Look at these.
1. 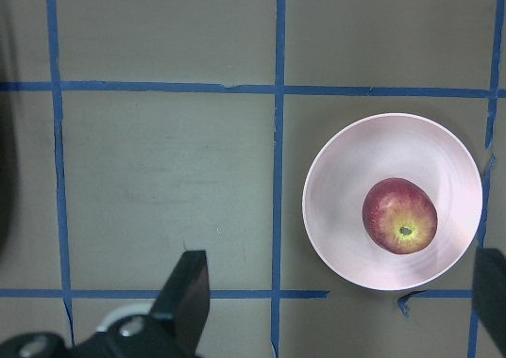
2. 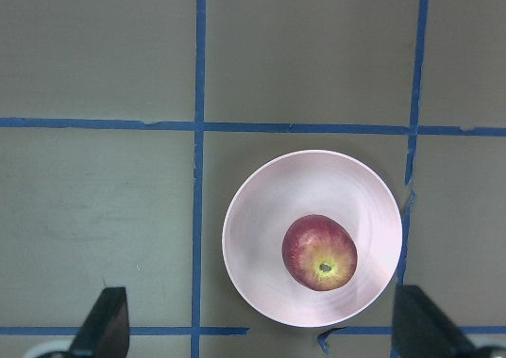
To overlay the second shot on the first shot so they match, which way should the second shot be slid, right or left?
Right
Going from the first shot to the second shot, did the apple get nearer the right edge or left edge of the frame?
Left edge
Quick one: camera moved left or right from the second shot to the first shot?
Left
